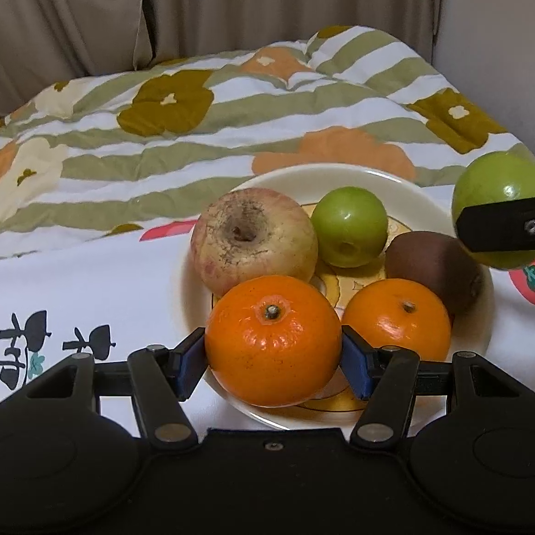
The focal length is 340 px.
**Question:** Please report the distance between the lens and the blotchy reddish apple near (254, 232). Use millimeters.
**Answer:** 182 millimeters

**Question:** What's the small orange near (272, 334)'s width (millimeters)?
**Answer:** 53 millimeters

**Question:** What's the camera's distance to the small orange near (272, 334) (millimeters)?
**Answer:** 121 millimeters

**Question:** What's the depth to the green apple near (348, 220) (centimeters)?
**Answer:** 20.3 centimeters

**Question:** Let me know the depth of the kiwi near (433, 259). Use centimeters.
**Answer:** 18.7 centimeters

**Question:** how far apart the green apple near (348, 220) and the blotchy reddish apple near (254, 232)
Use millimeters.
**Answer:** 60 millimeters

